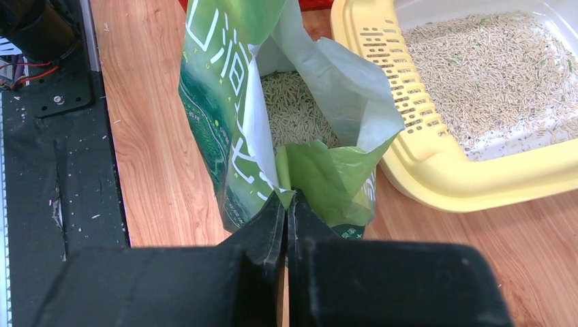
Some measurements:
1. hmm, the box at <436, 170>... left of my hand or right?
right
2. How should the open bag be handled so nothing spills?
Keep it upright and grip it gently.
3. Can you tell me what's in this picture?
A black gripper is at an open green and white bag of small pale pellets, next to a yellow-rimmed tray holding more pellets on a wood-look surface.
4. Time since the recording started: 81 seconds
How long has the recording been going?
The recording has been going for 81 seconds.
